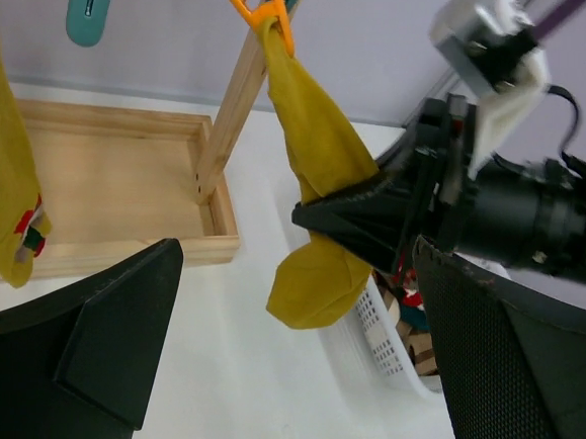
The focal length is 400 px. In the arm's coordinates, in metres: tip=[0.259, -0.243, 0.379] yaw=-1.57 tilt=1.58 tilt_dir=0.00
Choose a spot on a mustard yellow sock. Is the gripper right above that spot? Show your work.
Mustard yellow sock: pixel (320, 281)
Spot straight below the gripper: (148, 426)
Gap right in the picture: about 0.077 m
Gap up in the picture: about 0.064 m
Picture right, in the arm's axes = (cos(yaw), sin(yaw)) = (cos(-1.57), sin(-1.57)) = (0.001, -1.000)
Picture up, in the arm's axes = (-sin(yaw), cos(yaw)) = (1.000, 0.001)
Move = gap right * picture right + gap up * picture up = 0.077 * (0.001, -1.000) + 0.064 * (1.000, 0.001) = (0.064, -0.077) m
Target = tip + move = (0.259, -0.243) + (0.064, -0.077) = (0.323, -0.320) m
Length of the move = sqrt(0.064^2 + (-0.077)^2) = 0.100 m
Lined up (within 0.02 m)? 0.100 >= 0.02, so no
